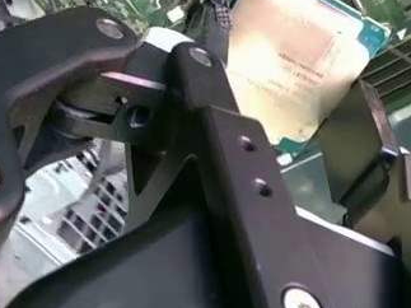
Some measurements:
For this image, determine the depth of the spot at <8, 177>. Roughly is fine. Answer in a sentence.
The spot at <8, 177> sits 7 cm from the camera.
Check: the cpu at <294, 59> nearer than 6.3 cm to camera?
No
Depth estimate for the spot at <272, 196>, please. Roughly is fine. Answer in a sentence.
From the lens, the spot at <272, 196> is about 8 cm away.
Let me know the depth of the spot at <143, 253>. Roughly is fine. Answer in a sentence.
The depth of the spot at <143, 253> is 7 cm.
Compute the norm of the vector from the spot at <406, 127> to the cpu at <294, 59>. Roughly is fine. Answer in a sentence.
The segment joining the spot at <406, 127> and the cpu at <294, 59> has a length of 23 cm.
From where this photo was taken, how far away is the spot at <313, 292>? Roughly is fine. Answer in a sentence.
From the viewpoint of this photo, the spot at <313, 292> is 7 cm away.
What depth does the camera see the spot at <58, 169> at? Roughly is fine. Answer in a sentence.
The camera is separated from the spot at <58, 169> by 32 cm.
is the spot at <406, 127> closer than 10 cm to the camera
No
